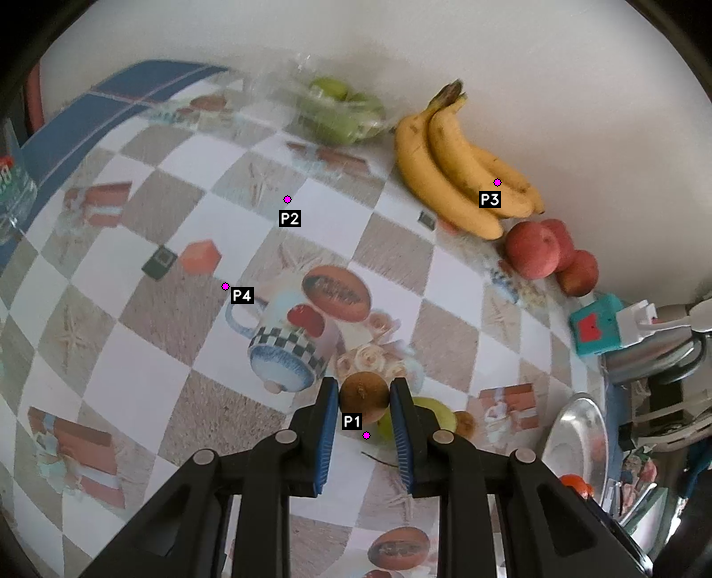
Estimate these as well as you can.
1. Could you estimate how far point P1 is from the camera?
0.169 m
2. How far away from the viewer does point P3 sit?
0.243 m
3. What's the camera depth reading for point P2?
0.208 m
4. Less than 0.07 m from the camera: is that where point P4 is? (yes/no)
no
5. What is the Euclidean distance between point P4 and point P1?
0.137 m
